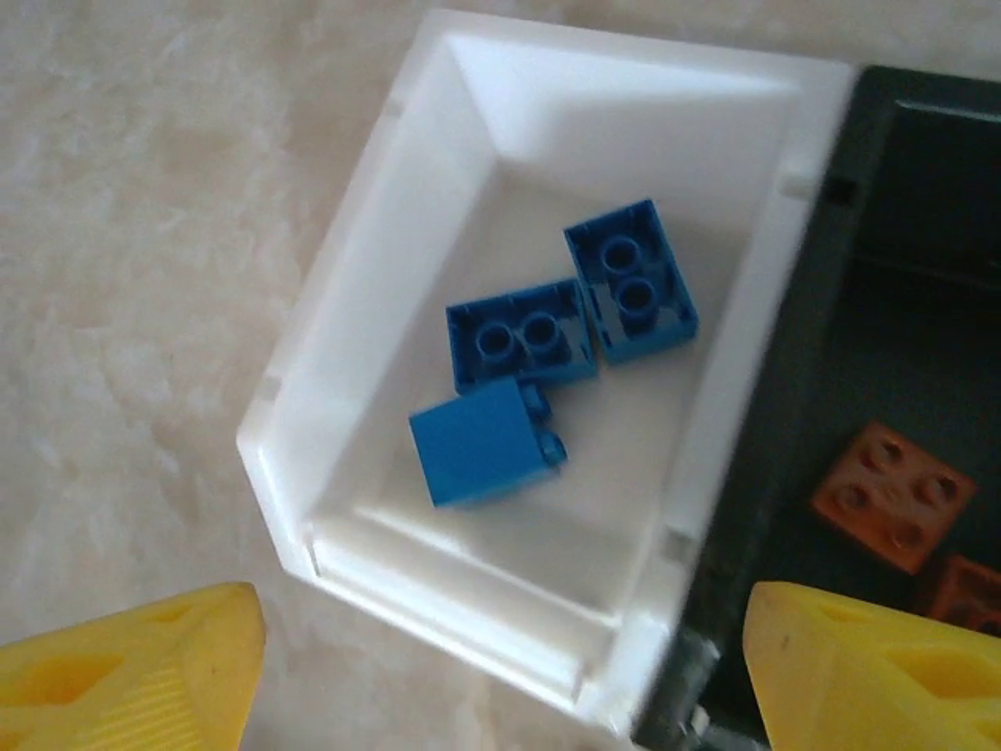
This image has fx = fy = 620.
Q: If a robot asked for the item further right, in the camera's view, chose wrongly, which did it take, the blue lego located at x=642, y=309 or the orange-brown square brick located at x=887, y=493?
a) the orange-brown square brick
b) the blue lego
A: b
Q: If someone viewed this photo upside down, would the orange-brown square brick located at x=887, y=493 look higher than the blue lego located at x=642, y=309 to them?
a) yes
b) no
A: a
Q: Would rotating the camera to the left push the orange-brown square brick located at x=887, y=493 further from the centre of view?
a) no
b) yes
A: b
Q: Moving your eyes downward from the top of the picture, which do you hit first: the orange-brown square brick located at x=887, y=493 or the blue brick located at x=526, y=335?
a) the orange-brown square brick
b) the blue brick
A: b
